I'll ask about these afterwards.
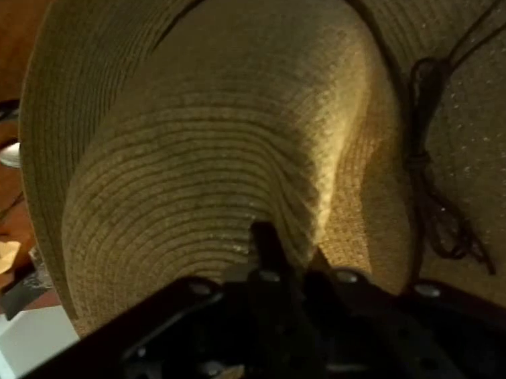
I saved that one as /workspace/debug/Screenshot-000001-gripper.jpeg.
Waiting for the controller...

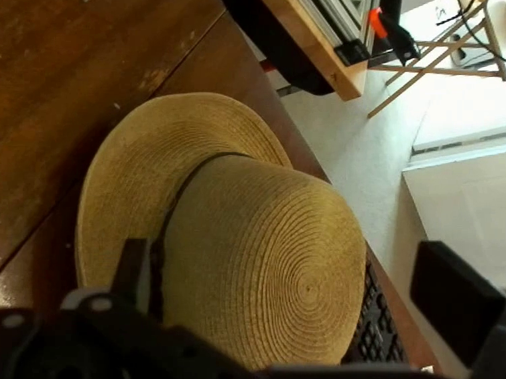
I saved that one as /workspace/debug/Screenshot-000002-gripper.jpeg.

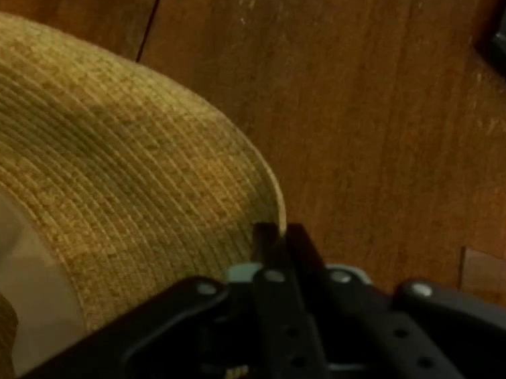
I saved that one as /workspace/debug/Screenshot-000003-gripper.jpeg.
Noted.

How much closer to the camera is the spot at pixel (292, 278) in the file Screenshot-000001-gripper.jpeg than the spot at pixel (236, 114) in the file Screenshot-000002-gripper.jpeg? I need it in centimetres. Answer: 34.8 cm
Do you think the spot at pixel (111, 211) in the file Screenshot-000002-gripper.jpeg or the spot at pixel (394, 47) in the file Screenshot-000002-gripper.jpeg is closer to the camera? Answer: the spot at pixel (111, 211) in the file Screenshot-000002-gripper.jpeg
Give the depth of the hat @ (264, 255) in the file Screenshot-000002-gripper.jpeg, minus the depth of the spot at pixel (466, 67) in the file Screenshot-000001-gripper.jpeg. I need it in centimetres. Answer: 12.9 cm
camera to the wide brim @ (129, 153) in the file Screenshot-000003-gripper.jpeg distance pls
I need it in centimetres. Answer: 18.0 cm
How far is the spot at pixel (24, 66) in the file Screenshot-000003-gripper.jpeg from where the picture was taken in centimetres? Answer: 15.9 cm
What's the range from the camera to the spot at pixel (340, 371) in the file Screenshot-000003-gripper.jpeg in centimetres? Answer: 9.8 cm
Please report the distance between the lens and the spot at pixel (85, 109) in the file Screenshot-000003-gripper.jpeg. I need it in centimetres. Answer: 17.1 cm
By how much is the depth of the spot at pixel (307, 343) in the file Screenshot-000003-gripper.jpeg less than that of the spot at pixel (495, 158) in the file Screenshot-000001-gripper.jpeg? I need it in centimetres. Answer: 11.0 cm
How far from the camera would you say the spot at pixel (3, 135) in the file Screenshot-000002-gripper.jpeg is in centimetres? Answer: 31.0 cm
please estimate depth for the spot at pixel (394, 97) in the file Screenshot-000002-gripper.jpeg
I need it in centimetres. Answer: 272.8 cm
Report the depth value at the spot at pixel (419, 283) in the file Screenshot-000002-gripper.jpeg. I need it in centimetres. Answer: 16.3 cm
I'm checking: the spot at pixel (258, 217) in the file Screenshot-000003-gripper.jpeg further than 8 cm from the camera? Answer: yes
